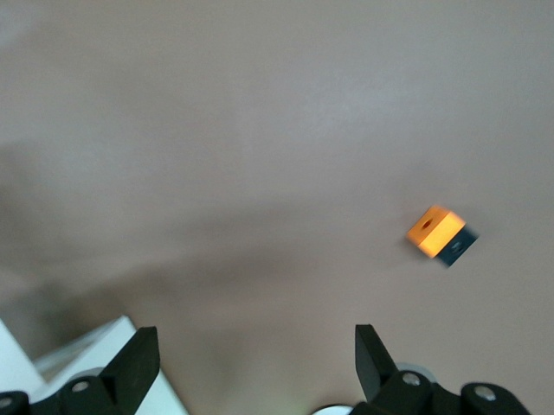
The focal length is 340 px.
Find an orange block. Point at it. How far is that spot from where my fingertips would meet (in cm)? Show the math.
Where the fingertips would meet: pixel (257, 330), depth ≈ 16.4 cm
Orange block: pixel (439, 225), depth ≈ 54.3 cm
Ahead = object depth − fingertip depth = 54.3 − 16.4 = 37.9 cm
Right of the fingertips ≈ 27.2 cm
Down from the fingertips ≈ -3.3 cm
Distance = √(ahead² + right² + down²) = √(37.9² + 27.2² + (-3.3)²) = 46.8 cm
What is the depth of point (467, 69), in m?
0.566
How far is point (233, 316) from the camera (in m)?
0.677
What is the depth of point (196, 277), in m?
0.668
